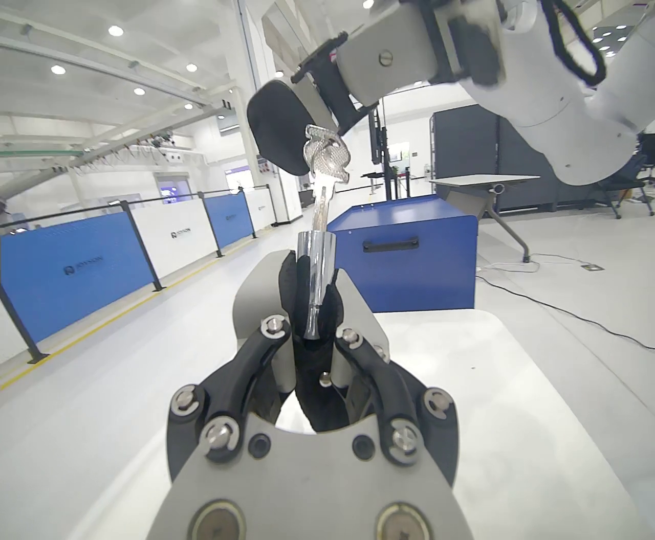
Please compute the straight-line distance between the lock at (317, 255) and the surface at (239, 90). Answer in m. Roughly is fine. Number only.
5.7

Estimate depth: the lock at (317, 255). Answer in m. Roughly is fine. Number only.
0.1

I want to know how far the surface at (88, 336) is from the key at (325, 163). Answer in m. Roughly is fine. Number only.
3.2

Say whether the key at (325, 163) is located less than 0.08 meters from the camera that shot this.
No.

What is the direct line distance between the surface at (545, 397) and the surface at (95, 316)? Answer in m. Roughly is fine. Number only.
3.6

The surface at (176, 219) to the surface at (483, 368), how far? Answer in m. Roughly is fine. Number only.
4.1

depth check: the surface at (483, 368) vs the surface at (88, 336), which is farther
surface at (88, 336)

